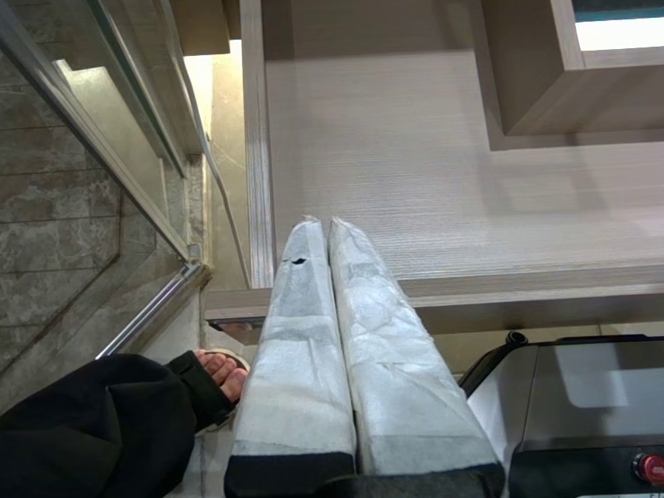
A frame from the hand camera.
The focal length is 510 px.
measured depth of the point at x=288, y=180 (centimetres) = 46.7
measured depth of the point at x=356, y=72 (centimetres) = 49.9
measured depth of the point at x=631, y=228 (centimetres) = 48.6
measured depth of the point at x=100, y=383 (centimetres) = 50.8
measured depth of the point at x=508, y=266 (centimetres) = 46.3
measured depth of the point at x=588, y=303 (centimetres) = 30.2
